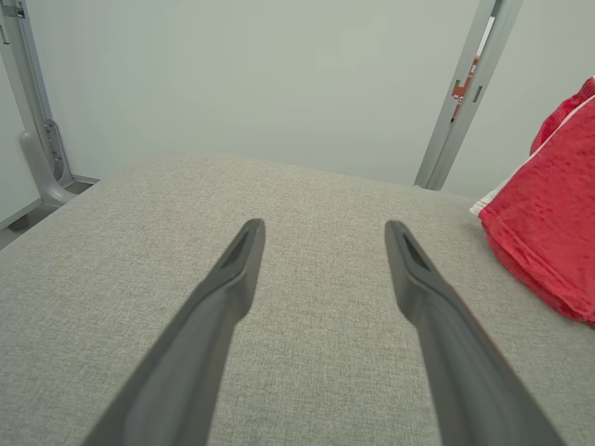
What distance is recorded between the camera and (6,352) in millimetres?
194

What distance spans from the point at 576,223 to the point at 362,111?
507mm

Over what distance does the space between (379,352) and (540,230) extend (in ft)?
0.715

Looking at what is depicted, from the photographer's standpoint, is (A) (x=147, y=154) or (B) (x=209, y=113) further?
(A) (x=147, y=154)

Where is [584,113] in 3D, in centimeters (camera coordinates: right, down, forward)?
(27.4, -10.4, 26.2)

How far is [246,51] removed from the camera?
0.655m

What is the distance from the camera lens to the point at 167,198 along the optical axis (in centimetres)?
34.8

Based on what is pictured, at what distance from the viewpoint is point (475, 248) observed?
0.325 m

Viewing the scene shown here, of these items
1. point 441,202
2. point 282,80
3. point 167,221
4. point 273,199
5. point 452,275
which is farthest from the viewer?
point 282,80

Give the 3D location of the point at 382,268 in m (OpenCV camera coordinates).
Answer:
(0.080, 0.043, 0.282)

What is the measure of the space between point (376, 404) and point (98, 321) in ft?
0.640

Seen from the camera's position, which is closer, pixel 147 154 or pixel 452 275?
pixel 452 275

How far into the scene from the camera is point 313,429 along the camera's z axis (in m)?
0.177

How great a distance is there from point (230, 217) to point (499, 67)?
0.648 metres

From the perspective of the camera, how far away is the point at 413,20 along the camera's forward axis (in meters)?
0.574

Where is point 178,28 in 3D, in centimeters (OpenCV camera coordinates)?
(-25.8, -42.3, 64.8)

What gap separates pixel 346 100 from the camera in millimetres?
680

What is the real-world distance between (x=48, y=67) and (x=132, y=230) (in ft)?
2.427

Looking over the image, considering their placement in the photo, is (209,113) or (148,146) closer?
(209,113)

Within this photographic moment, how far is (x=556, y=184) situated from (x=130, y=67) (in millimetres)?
844

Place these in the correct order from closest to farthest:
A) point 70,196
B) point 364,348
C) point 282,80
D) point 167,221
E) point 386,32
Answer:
1. point 364,348
2. point 167,221
3. point 386,32
4. point 282,80
5. point 70,196

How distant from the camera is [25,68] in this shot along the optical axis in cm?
71.1

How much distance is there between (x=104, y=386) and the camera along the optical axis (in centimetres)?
18.5
